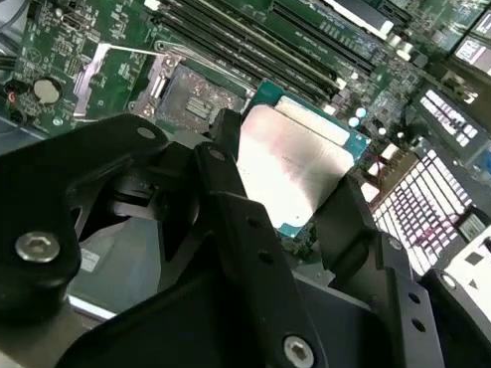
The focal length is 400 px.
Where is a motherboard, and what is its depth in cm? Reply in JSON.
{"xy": [170, 37], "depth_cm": 29.5}
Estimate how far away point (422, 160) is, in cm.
29.6
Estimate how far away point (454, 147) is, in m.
0.236
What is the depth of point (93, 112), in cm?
33.1
